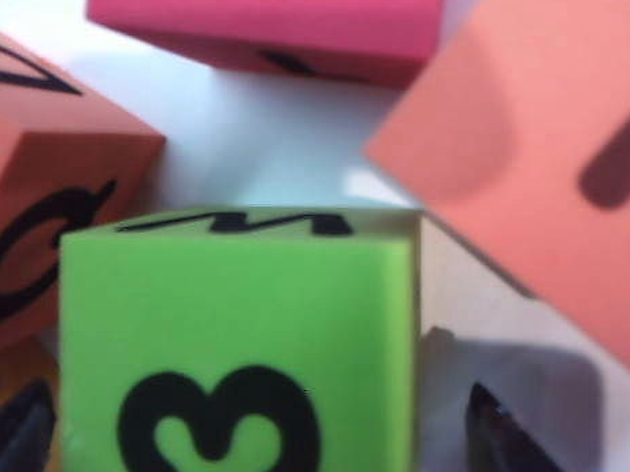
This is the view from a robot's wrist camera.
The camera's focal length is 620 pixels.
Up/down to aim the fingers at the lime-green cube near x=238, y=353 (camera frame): Up.
